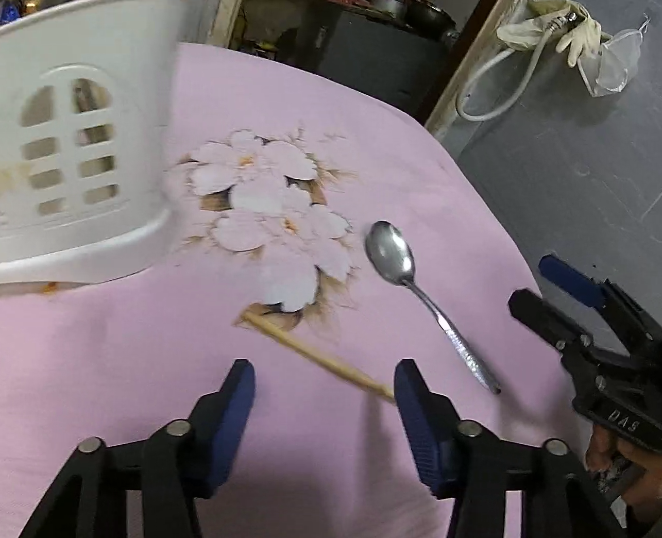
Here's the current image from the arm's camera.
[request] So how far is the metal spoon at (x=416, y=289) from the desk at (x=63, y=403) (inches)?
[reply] 8.2 in
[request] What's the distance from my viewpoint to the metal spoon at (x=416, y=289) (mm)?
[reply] 206 mm
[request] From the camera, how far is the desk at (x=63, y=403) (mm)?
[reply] 85 mm
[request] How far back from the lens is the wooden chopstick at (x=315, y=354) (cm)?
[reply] 14.8 cm
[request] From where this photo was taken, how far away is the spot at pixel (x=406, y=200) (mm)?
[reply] 272 mm
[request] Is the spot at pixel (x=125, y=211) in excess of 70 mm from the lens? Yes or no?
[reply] Yes
